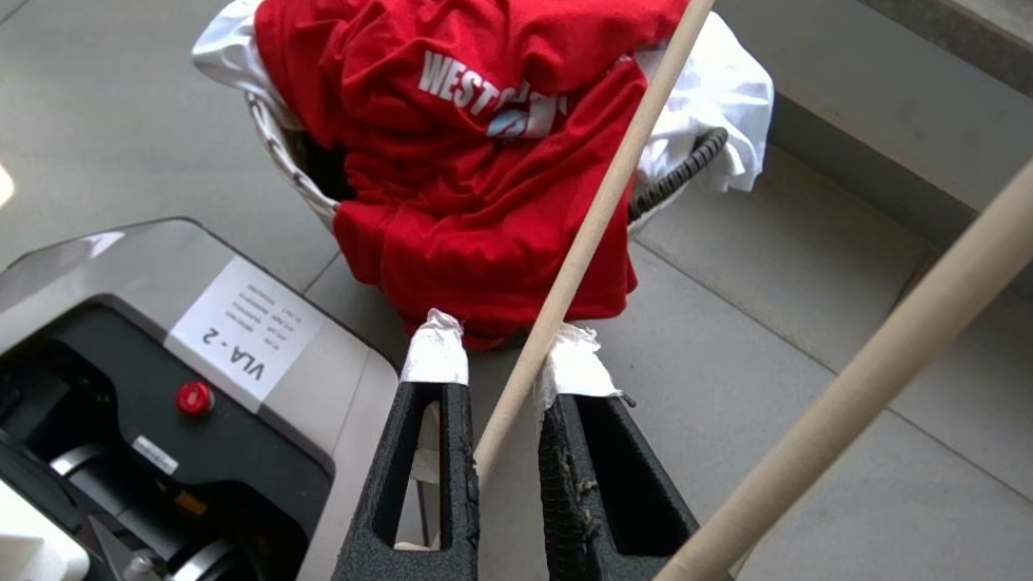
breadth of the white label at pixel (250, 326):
9.8 cm.
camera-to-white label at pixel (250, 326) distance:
56.5 cm.
